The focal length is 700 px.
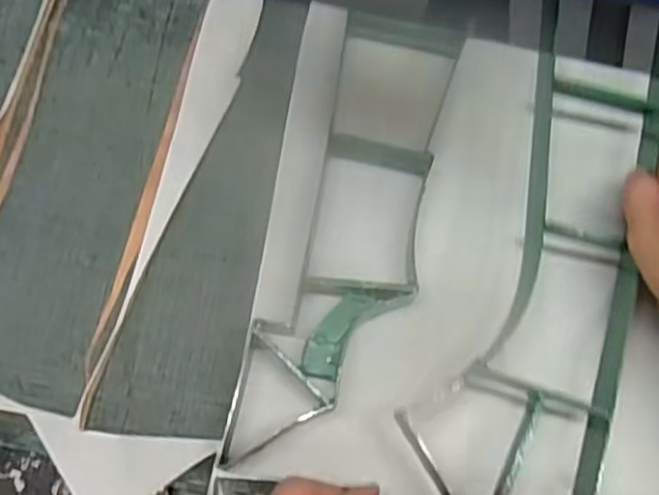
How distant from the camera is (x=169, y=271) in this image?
46.5cm

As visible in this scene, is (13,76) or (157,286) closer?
(157,286)

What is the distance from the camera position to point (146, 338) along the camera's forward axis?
451mm

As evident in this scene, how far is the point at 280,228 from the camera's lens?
46.8 centimetres

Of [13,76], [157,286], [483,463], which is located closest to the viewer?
[483,463]

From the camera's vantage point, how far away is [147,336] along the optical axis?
452 mm

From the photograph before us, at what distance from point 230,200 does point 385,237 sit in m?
0.108

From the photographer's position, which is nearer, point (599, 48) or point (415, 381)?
point (415, 381)

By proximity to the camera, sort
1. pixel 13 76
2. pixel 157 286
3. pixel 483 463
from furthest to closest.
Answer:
pixel 13 76
pixel 157 286
pixel 483 463

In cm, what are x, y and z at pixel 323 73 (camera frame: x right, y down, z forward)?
(-0.4, -12.1, 49.4)

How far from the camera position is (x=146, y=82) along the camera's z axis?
1.656 feet

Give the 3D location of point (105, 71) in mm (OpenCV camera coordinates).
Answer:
(-159, -126, 508)

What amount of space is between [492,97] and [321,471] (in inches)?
10.96

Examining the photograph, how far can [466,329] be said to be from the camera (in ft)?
1.465

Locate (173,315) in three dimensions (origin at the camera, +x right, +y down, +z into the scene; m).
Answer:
(-0.101, 0.044, 0.456)

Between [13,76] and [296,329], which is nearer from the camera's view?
[296,329]

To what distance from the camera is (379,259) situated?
453mm

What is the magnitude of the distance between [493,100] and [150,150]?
0.241 m

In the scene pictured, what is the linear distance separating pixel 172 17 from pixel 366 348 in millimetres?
282

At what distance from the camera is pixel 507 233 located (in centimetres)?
46.4

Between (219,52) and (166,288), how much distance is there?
17.6cm

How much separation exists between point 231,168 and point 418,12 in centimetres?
18.0

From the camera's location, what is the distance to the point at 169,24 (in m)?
0.520
